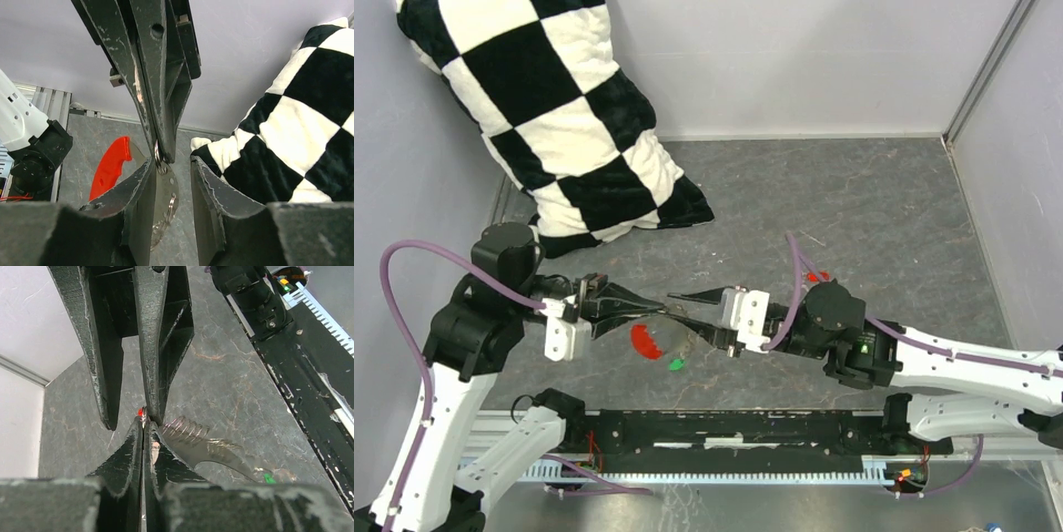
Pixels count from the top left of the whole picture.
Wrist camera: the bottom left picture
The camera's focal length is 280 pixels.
Camera distance of the black toothed rail located at (322, 385)?
Answer: 46.6 cm
distance from camera to the spot at pixel (214, 344)?
Answer: 62.6 cm
does the spot at pixel (159, 371) sit further than 32 cm away from the lens
Write 1 for yes and 0 for no.
Answer: 0
Is the spot at pixel (140, 393) more in the foreground than the spot at pixel (253, 397)? Write 1 for yes and 0 for no.
Answer: 0
